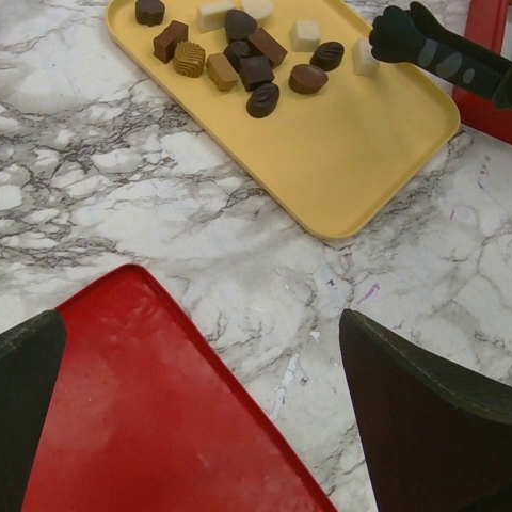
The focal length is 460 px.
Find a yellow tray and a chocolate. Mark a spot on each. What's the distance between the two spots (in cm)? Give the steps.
Yellow tray: pixel (346, 141), depth ≈ 42.9 cm
Chocolate: pixel (173, 34), depth ≈ 41.0 cm
Offset in the image plane ≈ 18.3 cm
Depth offset = 42.9 - 41.0 = 1.9 cm
Total distance = √(offset in the image plane² + depth offset²) = √(18.3² + 1.9²) = 18.4 cm
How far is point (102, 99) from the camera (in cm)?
39.9
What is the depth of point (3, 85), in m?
0.387
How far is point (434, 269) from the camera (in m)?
0.404
